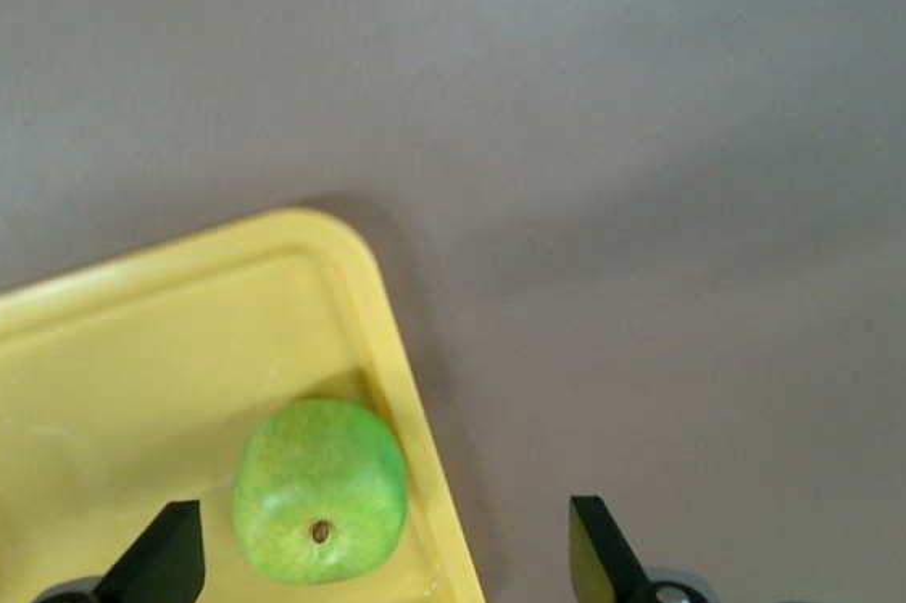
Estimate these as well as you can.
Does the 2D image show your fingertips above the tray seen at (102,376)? no
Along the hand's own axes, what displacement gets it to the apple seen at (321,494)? left: 32 mm, then down: 37 mm, then forward: 87 mm
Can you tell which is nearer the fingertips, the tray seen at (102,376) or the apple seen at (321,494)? apple
